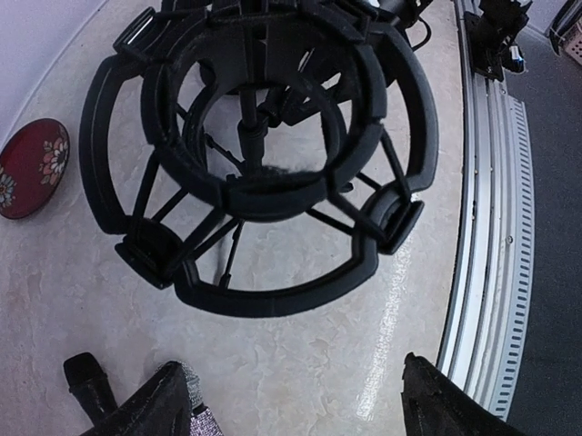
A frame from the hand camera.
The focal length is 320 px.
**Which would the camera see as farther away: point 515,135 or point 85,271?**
point 515,135

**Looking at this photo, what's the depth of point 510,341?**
roughly 33.2cm

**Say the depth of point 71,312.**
roughly 31.5cm

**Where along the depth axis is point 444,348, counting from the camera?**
roughly 33.1cm

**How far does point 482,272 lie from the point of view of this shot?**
roughly 36.0cm

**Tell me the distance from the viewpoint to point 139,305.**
roughly 32.6cm

